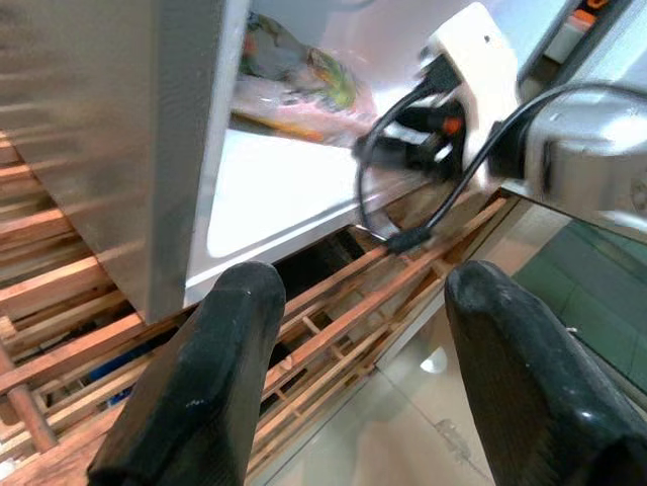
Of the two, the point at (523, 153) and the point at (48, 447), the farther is the point at (523, 153).
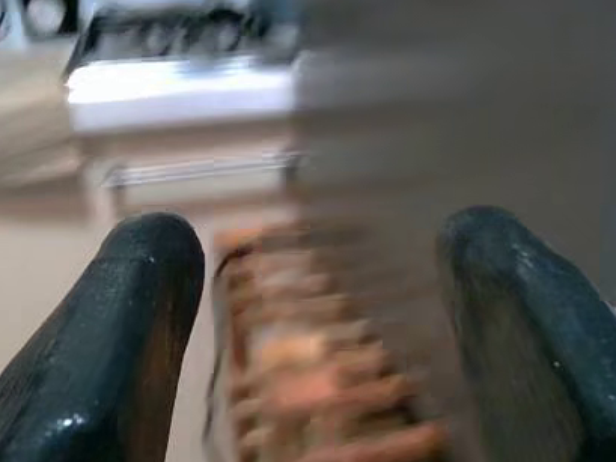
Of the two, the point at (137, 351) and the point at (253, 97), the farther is the point at (253, 97).
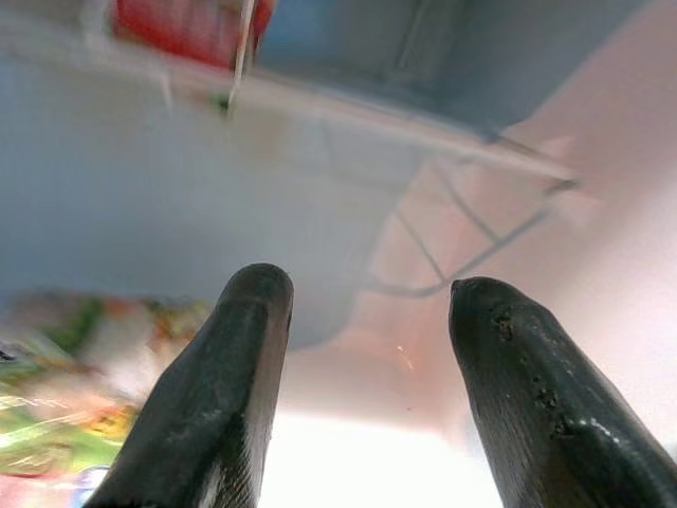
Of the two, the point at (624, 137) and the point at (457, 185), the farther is the point at (457, 185).
